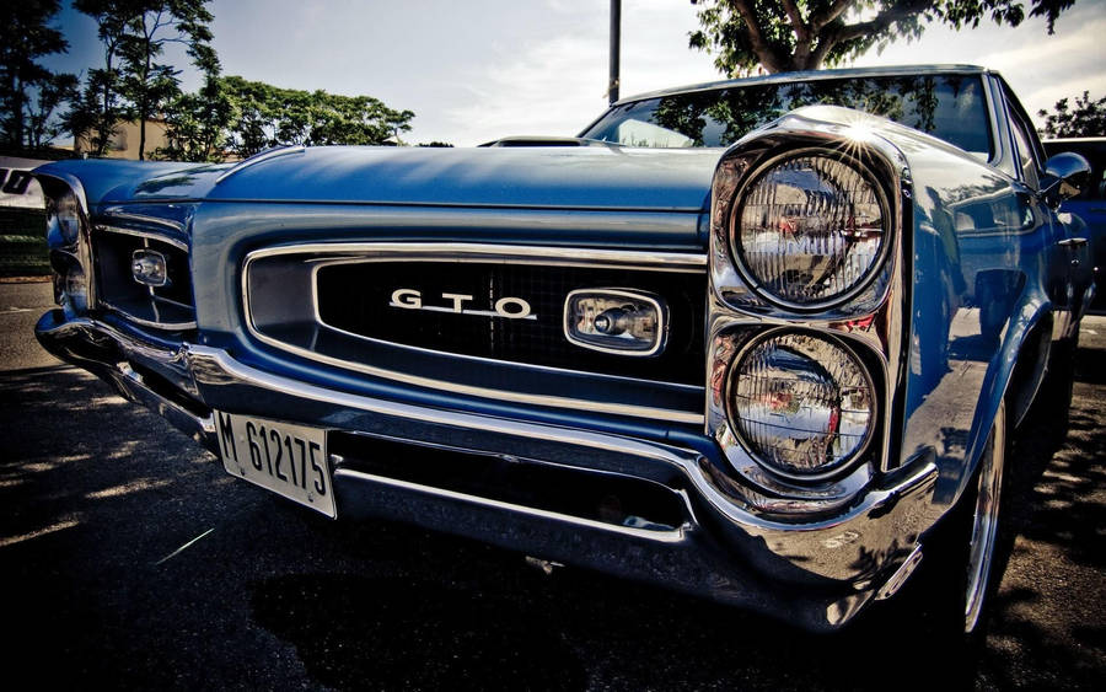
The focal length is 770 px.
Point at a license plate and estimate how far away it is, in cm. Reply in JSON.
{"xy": [278, 457], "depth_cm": 141.1}
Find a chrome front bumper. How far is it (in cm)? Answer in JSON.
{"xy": [546, 525], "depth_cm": 119.3}
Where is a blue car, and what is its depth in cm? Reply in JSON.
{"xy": [618, 332], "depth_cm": 124.7}
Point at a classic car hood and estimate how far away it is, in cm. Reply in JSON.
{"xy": [438, 176], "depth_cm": 135.5}
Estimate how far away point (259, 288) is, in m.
1.489
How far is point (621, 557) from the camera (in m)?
1.162
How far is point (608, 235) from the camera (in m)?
1.171
